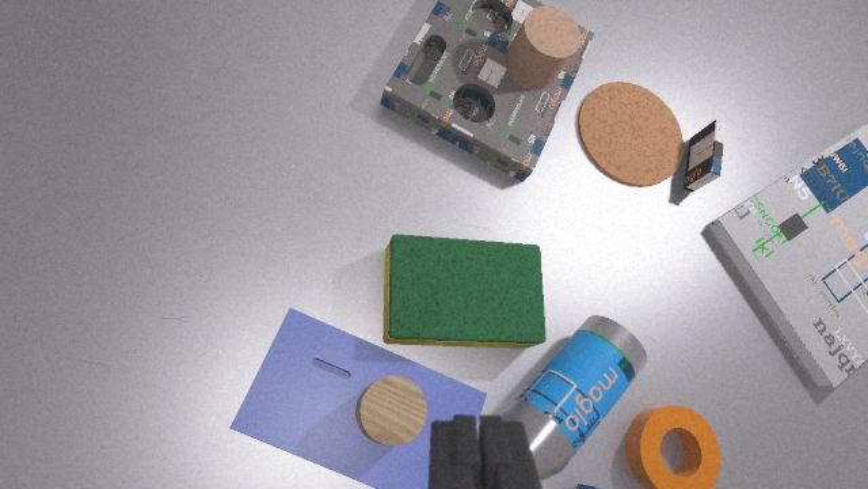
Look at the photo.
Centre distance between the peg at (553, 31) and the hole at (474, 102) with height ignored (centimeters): 6.4
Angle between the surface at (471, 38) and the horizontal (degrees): 0
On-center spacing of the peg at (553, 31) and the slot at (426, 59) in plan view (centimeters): 8.6
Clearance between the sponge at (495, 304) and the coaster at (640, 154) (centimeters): 10.8
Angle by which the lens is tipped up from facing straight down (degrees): 22
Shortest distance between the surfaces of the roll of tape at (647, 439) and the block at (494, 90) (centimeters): 19.1
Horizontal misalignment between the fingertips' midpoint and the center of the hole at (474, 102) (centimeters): 24.8
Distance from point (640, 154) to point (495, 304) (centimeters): 20.2
